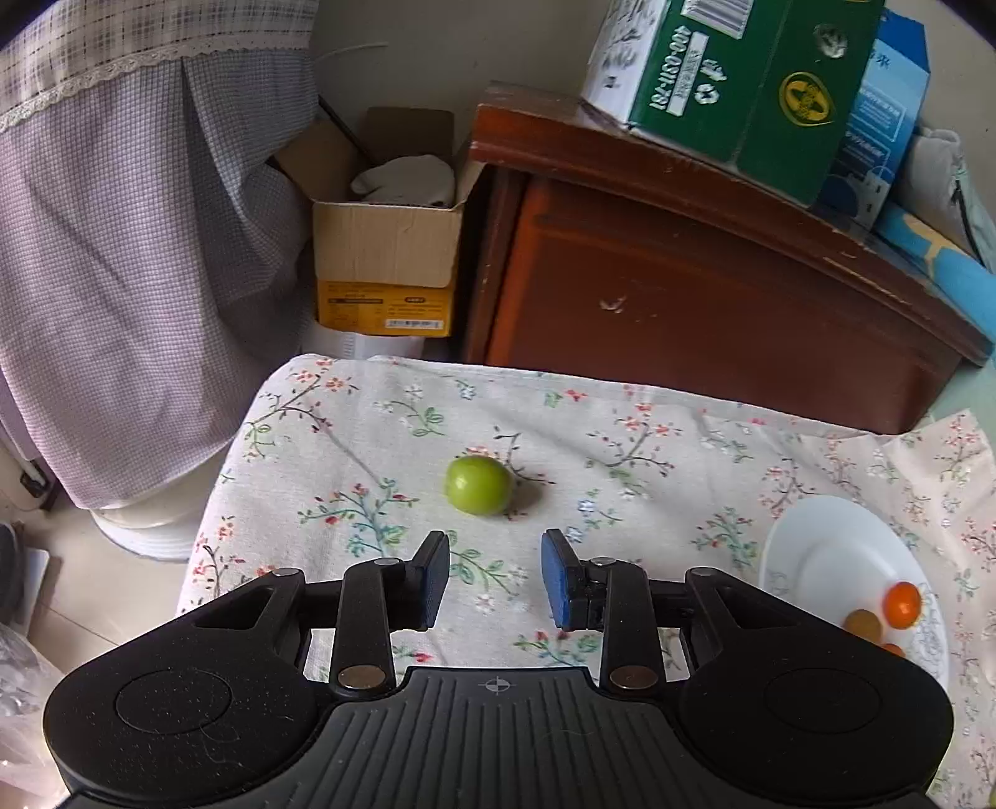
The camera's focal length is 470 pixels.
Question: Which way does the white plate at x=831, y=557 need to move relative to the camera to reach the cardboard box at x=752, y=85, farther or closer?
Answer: closer

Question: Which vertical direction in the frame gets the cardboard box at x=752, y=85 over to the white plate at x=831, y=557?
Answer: down

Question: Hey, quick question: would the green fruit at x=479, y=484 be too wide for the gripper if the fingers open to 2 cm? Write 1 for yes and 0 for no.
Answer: 1

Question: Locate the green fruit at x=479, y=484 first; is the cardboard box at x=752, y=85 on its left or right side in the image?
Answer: right

